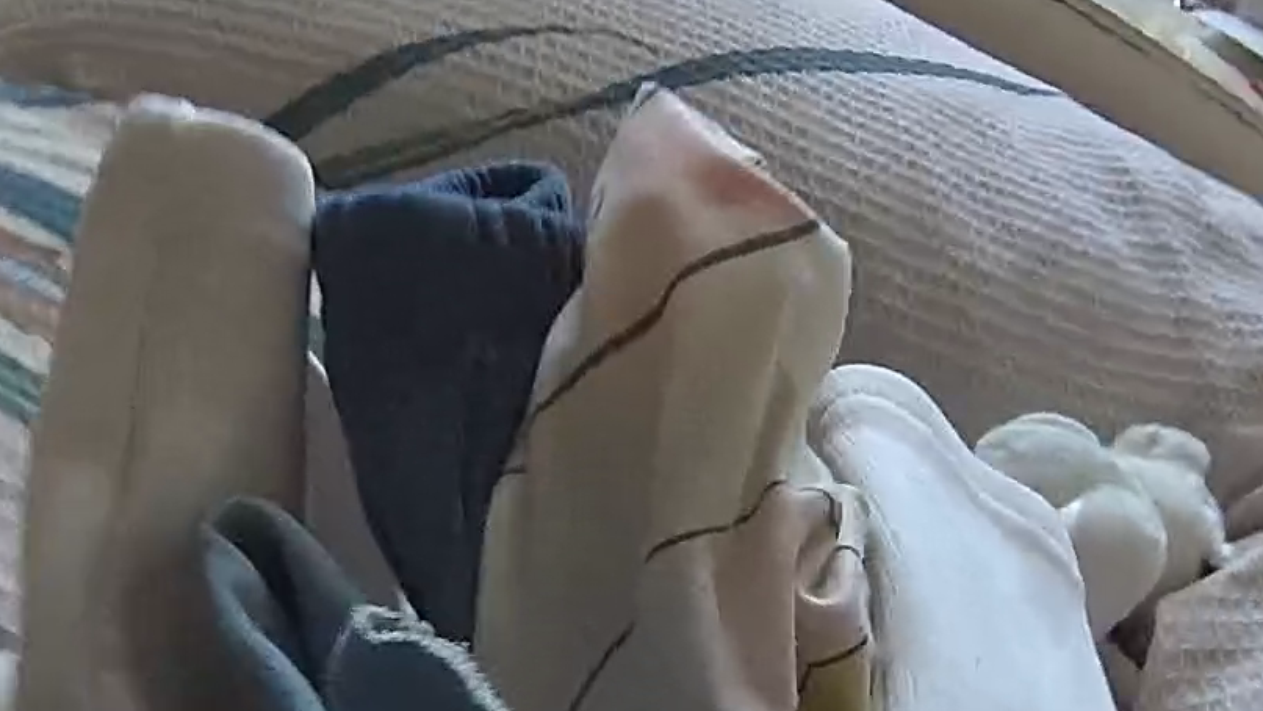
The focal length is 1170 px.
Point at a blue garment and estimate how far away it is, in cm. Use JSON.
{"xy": [445, 282], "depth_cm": 17.5}
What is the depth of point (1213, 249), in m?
0.447
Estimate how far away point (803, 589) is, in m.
0.159
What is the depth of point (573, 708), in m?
0.157
